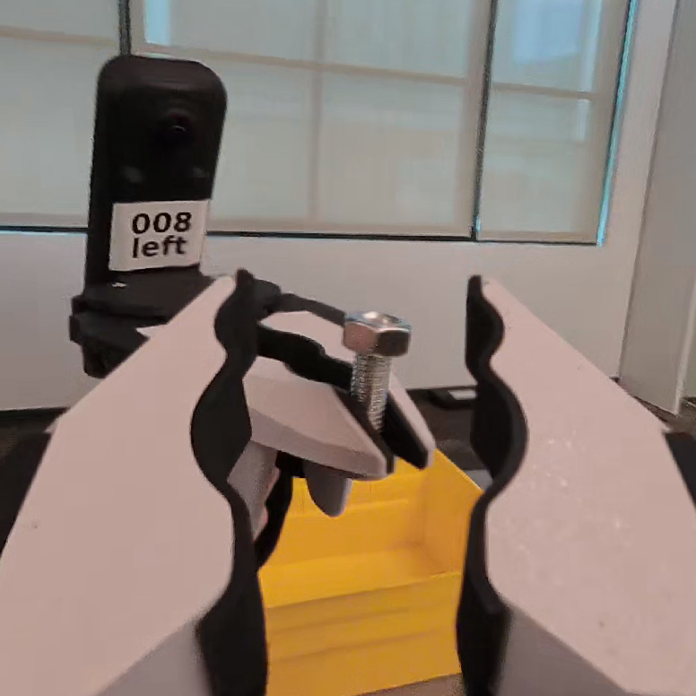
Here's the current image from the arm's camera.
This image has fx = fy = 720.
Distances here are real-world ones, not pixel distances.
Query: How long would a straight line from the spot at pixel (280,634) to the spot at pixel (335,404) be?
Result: 363 millimetres or so.
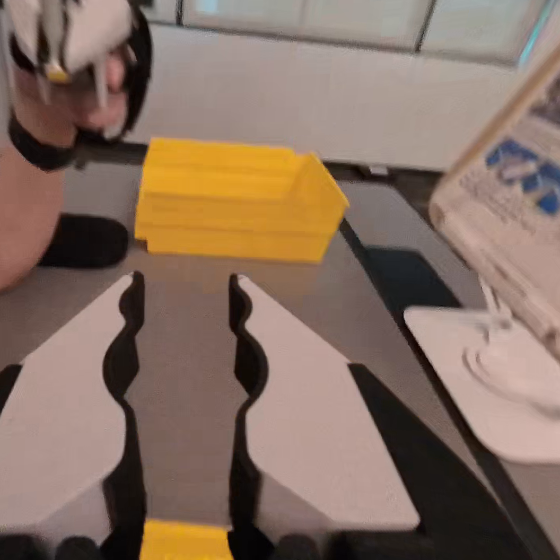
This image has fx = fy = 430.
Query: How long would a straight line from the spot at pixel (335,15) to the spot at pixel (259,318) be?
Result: 3295 millimetres or so.
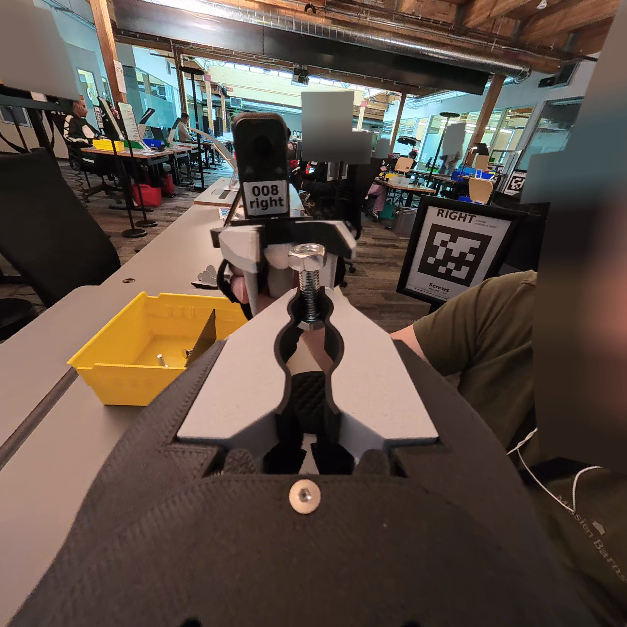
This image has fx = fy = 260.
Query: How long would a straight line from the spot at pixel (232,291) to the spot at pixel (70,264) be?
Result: 988 millimetres or so.
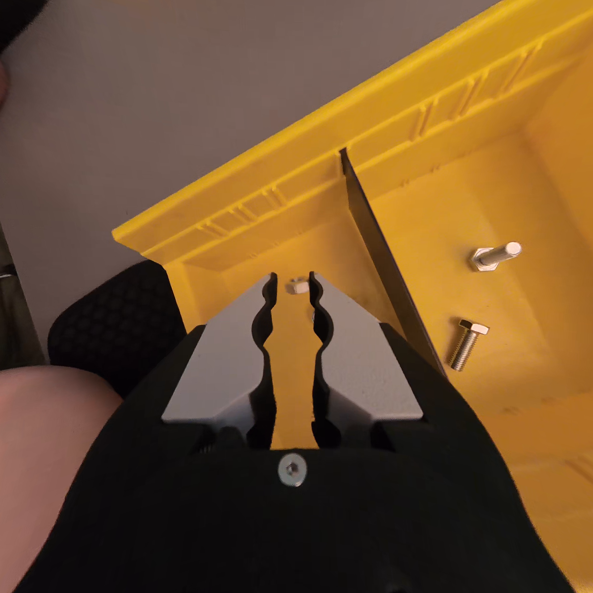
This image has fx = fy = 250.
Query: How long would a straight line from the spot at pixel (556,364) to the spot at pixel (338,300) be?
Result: 178 millimetres or so.
